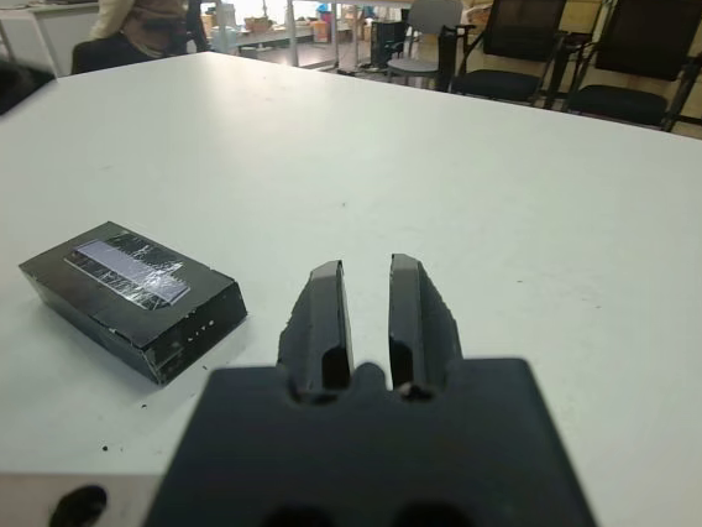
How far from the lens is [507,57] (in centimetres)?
226.0

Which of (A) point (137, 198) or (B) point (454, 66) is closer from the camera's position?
(A) point (137, 198)

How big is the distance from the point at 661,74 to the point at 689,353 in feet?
8.222

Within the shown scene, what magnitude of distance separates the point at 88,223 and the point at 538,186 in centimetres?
37.5

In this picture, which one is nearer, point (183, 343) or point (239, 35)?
point (183, 343)

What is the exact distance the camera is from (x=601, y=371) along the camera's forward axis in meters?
0.171

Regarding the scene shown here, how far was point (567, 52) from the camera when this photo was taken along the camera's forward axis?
1991 millimetres

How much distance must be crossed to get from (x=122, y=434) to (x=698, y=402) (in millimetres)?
258

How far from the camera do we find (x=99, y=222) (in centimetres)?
29.5

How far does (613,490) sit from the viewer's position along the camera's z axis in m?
0.129

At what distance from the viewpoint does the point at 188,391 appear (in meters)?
0.172

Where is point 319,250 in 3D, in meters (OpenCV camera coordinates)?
(-0.022, -0.009, 0.259)

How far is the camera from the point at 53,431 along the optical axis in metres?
0.158

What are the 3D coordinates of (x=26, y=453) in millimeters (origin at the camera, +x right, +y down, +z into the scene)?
(-131, 77, 150)

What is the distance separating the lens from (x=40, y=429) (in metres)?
0.158

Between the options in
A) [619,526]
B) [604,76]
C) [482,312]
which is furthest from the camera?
[604,76]

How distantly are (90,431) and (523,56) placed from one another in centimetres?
266.8

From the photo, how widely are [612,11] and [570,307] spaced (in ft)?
8.714

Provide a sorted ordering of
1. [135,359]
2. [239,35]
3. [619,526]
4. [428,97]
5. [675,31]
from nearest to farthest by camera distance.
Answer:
[619,526] < [135,359] < [428,97] < [675,31] < [239,35]

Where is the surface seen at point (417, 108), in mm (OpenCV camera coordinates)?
(95, -221, 529)

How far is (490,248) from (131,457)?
0.233 metres

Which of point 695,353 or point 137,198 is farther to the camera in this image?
point 137,198

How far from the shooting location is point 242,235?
27.6 cm
